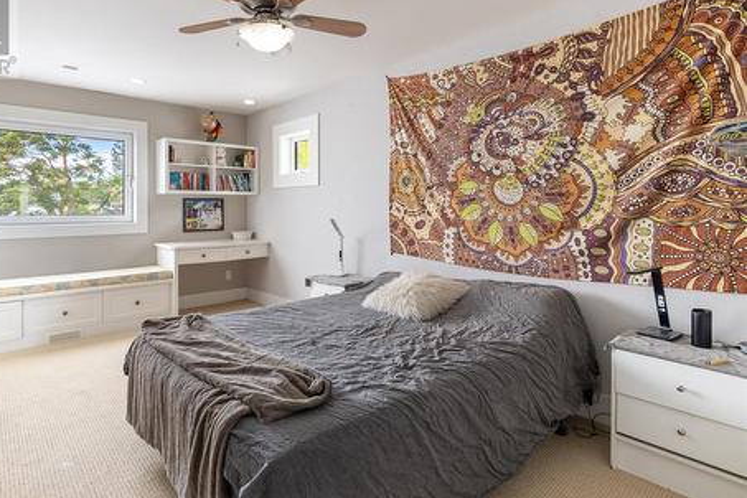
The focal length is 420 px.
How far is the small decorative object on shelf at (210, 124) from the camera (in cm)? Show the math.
Endpoints: (211, 111), (211, 141)
Actual span ≈ 34.8 cm
Span in pixels = 141 − 111 = 30 px
Distance = focal length × actual span ÷ span in pixels = 420 × 34.8 ÷ 30 = 487.2 cm
